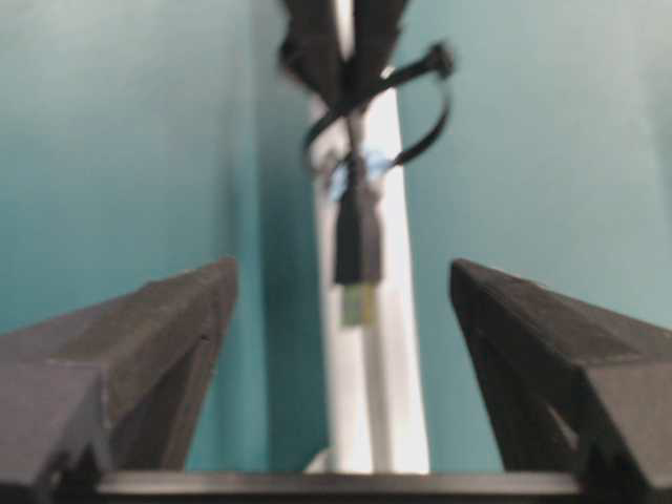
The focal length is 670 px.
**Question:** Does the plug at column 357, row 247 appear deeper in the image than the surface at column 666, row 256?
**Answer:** No

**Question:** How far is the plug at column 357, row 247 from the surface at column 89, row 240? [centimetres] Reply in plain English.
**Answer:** From the plug at column 357, row 247 to the surface at column 89, row 240 it is 11.9 centimeters.

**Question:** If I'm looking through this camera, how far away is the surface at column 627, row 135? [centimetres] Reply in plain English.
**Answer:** The range from the camera to the surface at column 627, row 135 is 26.8 centimeters.

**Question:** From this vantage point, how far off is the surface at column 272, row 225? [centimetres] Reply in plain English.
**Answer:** From the lens, the surface at column 272, row 225 is about 25.6 centimeters away.

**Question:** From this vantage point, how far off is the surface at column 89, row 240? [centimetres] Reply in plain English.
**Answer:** The surface at column 89, row 240 is at a depth of 25.3 centimeters.

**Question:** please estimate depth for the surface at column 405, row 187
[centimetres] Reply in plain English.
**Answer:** The z-distance from the camera to the surface at column 405, row 187 is 26.1 centimeters.

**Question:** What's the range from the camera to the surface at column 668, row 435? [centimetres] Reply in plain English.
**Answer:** From the look of it, the surface at column 668, row 435 is 6.9 centimeters from the camera.

